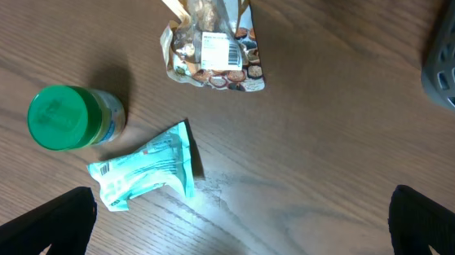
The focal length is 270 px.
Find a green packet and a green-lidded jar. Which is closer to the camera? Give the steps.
Green packet: at (156, 166), depth ≈ 28.7 cm
Green-lidded jar: at (76, 120), depth ≈ 25.5 cm
Depths: 25.5 < 28.7
Closer to the camera: green-lidded jar
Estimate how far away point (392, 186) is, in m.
0.302
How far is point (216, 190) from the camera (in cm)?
32.3
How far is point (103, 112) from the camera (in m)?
0.279
